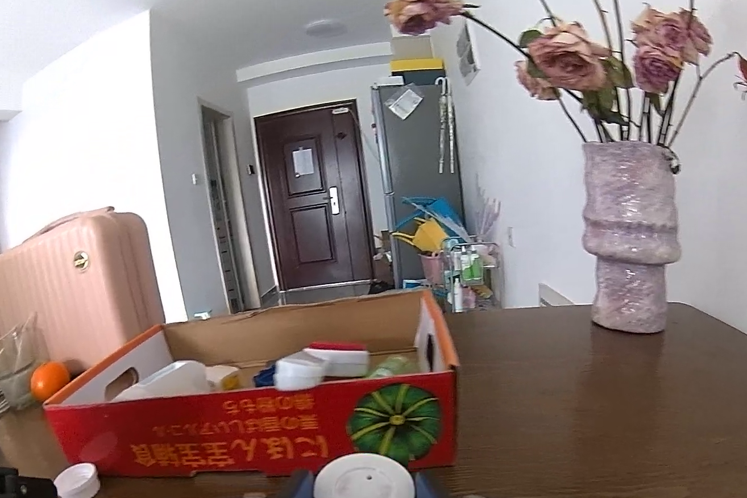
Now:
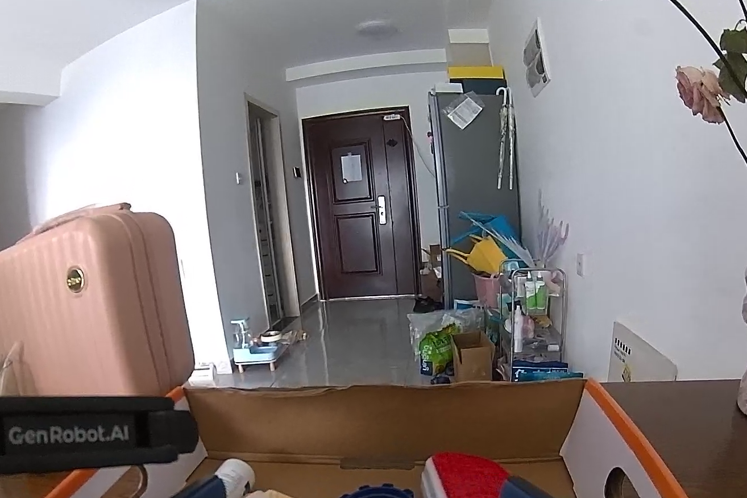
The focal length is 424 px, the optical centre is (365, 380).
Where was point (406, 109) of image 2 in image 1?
[353, 102]
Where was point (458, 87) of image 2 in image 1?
[399, 80]
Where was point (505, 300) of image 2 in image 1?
[447, 276]
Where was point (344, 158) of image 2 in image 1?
[296, 153]
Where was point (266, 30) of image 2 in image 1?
[216, 36]
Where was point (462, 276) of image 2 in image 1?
[410, 258]
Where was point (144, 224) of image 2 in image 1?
[128, 222]
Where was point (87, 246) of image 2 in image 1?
[90, 236]
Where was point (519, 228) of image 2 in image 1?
[461, 209]
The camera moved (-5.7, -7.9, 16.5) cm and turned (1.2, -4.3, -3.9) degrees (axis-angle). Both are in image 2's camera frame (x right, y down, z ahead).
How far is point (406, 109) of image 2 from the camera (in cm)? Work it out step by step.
Match in image 1: (353, 102)
Lens distortion: too large to triangulate
Depth ~ 382.2 cm
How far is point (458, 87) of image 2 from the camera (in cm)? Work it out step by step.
Match in image 1: (399, 80)
Lens distortion: too large to triangulate
Depth ~ 229.5 cm
